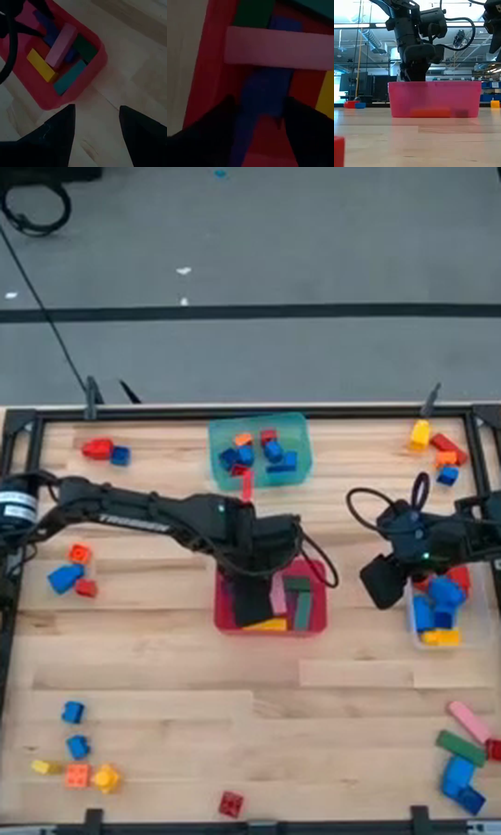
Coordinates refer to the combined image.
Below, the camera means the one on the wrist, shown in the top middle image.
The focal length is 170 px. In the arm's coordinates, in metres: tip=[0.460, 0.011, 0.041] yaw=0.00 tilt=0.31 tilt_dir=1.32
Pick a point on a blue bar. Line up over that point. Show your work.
Blue bar: at (261, 97)
Where the gripper would land: (260, 104)
Offset right in the image ≈ 0.000 m
Offset up in the image ≈ 0.004 m
Image right, in the arm's axes = (cos(yaw), sin(yaw)) = (cos(0.00), sin(0.00)) = (1.000, 0.000)
Image up, in the arm's axes = (-sin(yaw), cos(yaw)) = (0.000, 1.000)
Move = offset right × image right + offset up × image up = 0.000 × (1.000, 0.000) + 0.004 × (0.000, 1.000) = (0.000, 0.004) m
Goal = tip + move = (0.460, 0.011) + (0.000, 0.004) = (0.460, 0.015) m
Distance to move = √(0.000² + 0.004²) = 0.004 m
Lined up already (within 0.02 m)? 0.004 < 0.02, so yes
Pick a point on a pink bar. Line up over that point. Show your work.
Pink bar: at (281, 48)
Where the gripper would land: (260, 104)
Offset right in the image ≈ 0.012 m
Offset up in the image ≈ 0.036 m
Image right, in the arm's axes = (cos(yaw), sin(yaw)) = (cos(0.00), sin(0.00)) = (1.000, 0.000)
Image up, in the arm's axes = (-sin(yaw), cos(yaw)) = (0.000, 1.000)
Move = offset right × image right + offset up × image up = 0.012 × (1.000, 0.000) + 0.036 × (0.000, 1.000) = (0.012, 0.036) m
Goal = tip + move = (0.460, 0.011) + (0.012, 0.036) = (0.472, 0.047) m
Distance to move = √(0.012² + 0.036²) = 0.038 m
Lined up already (within 0.02 m)? 0.038 ≥ 0.02, so no
